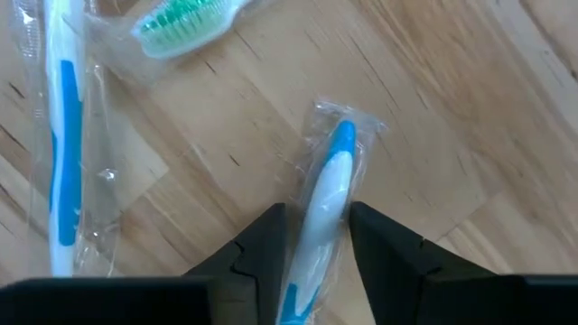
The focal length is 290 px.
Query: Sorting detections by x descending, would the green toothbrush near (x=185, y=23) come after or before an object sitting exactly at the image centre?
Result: After
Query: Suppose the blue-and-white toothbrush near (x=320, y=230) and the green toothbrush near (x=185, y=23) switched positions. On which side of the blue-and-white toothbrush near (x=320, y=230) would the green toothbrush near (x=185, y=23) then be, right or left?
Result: Right
